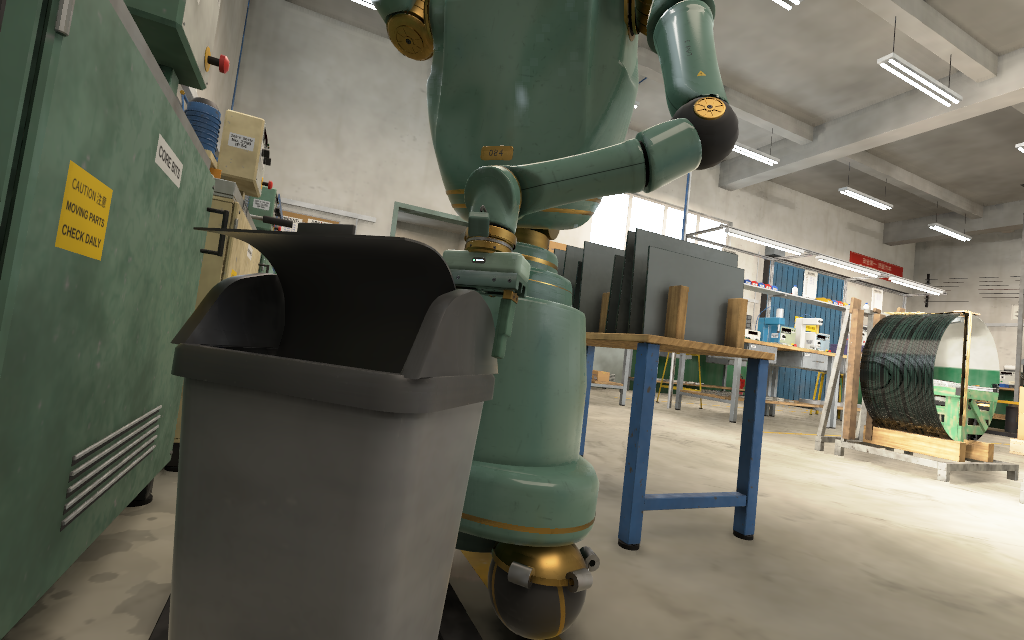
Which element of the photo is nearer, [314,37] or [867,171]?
[314,37]

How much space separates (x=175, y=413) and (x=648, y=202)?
7748 mm

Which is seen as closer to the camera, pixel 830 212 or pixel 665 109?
pixel 665 109

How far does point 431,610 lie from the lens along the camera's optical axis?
1.839 ft

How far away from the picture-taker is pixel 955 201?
336.68 inches

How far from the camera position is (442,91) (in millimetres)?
864

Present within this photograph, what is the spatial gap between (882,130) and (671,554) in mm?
7242

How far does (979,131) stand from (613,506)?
8616 millimetres

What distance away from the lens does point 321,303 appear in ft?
2.05

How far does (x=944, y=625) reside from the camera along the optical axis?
36.81 inches

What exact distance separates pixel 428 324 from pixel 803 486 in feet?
7.21

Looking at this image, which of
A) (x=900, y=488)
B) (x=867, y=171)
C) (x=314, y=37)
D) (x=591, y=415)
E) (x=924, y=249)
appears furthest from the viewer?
(x=924, y=249)

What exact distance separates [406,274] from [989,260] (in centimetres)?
1374.1

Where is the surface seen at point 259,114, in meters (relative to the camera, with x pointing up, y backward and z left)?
(2.371, -5.408, 2.913)

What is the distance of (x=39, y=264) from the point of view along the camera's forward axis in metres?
0.45

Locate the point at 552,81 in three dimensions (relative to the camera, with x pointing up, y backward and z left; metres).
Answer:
(0.397, -0.780, -0.067)

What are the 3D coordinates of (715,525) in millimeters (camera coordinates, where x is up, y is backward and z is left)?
(-605, -1381, -600)

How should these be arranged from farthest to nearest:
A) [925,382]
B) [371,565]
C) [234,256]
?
[925,382] > [234,256] > [371,565]

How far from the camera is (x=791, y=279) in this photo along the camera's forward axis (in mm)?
9116

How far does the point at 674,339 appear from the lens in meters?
1.17

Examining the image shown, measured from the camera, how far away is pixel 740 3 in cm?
477.0

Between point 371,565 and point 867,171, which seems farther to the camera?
point 867,171

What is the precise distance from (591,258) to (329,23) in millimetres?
5965
